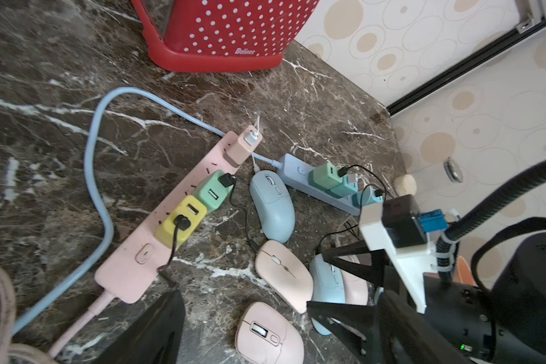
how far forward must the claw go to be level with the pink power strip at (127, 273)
Still 8.9cm.
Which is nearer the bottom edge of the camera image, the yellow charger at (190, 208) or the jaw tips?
The jaw tips are closer to the bottom edge than the yellow charger at (190, 208).
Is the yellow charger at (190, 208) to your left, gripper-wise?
yes
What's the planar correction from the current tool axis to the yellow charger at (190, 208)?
It's 8.6cm to the left and 4.1cm down.
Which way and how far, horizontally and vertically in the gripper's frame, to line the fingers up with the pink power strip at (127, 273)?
You'd move 14.0cm to the left and 8.5cm down.
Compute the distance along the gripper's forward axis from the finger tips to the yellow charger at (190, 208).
Approximately 12.6cm.
